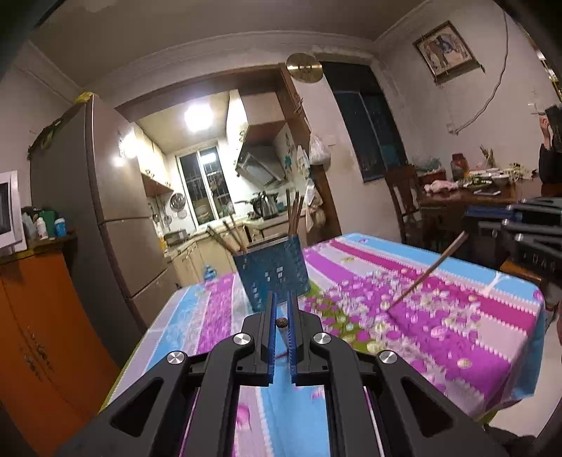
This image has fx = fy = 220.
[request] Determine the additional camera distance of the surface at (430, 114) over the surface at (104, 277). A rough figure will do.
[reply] My estimate is 0.8 metres.
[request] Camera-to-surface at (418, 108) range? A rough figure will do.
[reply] Somewhere near 1.7 metres.
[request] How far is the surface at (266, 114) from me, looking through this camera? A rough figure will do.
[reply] Close to 1.8 metres.
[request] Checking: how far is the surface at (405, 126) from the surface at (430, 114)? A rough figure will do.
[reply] Straight line: 0.4 metres.
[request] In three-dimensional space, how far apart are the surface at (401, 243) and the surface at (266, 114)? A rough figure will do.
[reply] It comes to 1.8 metres.
